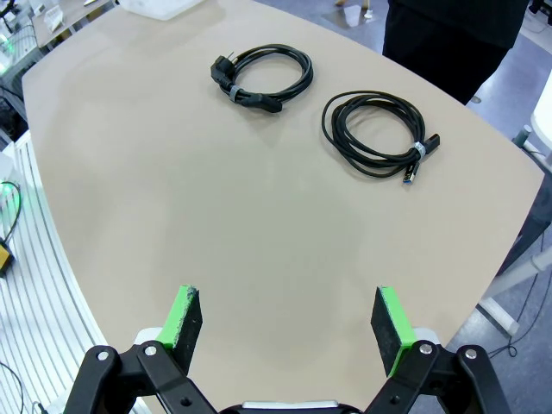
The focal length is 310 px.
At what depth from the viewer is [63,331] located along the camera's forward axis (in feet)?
1.545

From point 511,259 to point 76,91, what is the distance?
1.493 meters

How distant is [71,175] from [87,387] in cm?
48.7

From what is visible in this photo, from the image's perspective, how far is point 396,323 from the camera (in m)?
0.105

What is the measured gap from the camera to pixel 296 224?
0.357m

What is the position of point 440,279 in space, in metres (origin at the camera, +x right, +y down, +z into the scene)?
(0.180, 0.071, 0.307)

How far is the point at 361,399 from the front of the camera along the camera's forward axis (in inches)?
10.39

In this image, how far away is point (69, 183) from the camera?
17.14 inches

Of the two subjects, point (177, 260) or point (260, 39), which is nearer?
point (177, 260)

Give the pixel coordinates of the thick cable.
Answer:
(246, 94)

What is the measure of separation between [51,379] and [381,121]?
2.422 ft

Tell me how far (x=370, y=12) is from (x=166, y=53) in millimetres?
2260

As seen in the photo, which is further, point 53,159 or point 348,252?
point 53,159

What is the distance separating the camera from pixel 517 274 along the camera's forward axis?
30.52 inches

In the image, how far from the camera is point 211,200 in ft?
1.260

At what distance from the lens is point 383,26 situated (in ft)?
6.498

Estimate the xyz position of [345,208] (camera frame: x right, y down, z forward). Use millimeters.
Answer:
(80, -8, 358)

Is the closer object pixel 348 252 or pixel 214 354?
pixel 214 354
